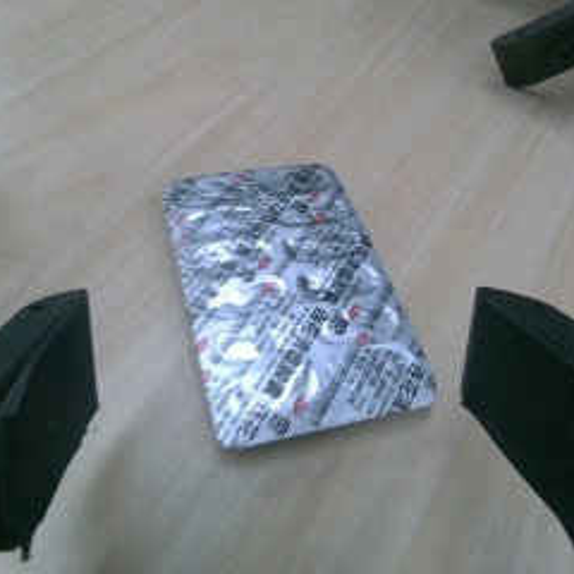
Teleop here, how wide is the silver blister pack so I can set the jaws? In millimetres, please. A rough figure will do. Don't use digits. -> Fifty-six millimetres.
